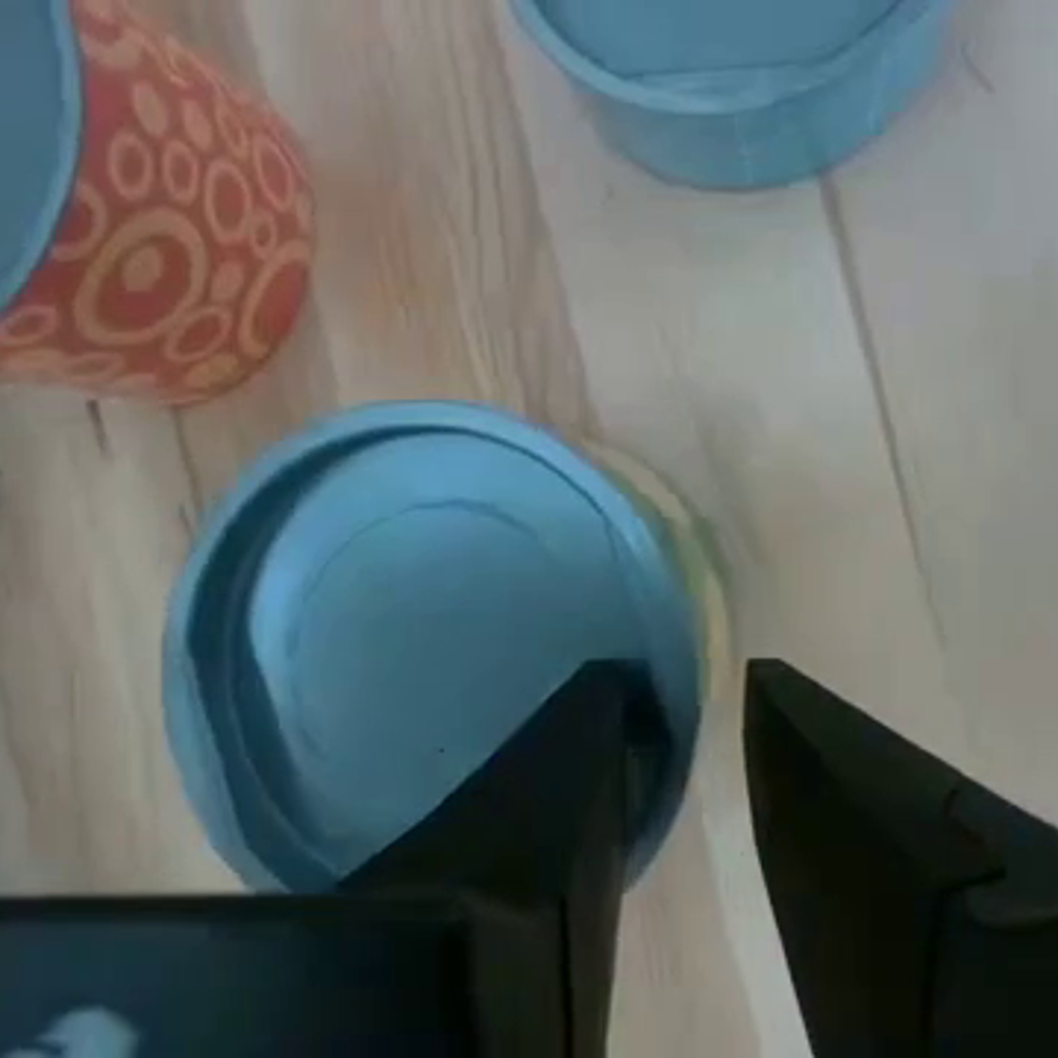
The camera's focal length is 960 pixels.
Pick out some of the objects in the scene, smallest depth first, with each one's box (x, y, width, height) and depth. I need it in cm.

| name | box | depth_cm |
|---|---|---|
| blue plastic cup | [165, 403, 570, 490] | 11.3 |
| blue plastic cup | [514, 0, 438, 191] | 12.1 |

